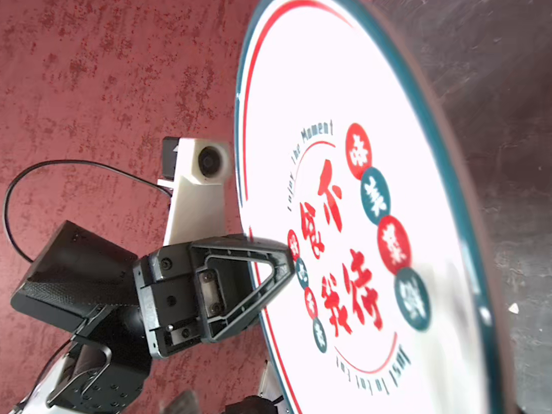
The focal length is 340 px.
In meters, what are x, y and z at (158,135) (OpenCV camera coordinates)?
(-0.221, -0.129, 0.717)

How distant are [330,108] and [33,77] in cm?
70.1

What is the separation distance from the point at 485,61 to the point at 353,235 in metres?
0.365

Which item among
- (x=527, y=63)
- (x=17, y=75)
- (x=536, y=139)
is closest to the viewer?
(x=536, y=139)

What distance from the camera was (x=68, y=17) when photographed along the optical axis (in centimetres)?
66.6

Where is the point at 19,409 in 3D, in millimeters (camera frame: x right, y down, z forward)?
(-236, 179, 360)

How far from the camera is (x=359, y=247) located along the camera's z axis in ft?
0.415

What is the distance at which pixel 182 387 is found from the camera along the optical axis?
0.770 meters

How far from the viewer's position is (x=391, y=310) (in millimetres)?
110

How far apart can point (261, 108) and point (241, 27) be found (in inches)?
25.39

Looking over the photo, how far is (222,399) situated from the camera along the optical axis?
2.611 ft

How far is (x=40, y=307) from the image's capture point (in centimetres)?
29.5

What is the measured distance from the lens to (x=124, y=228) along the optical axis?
71.1 centimetres

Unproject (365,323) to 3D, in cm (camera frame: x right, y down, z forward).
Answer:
(3.7, 4.5, 13.4)

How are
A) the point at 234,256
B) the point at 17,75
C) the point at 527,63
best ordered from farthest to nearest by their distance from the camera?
the point at 17,75, the point at 527,63, the point at 234,256

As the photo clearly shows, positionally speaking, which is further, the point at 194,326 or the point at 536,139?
the point at 536,139

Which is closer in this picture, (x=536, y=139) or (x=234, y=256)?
(x=234, y=256)

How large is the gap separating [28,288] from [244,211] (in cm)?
17.5

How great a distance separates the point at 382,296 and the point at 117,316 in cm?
27.3

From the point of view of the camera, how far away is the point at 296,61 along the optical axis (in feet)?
0.448

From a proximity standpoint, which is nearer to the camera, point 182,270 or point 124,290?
point 182,270

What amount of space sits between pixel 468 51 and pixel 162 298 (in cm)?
42.8

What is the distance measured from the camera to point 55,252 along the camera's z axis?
0.281 metres
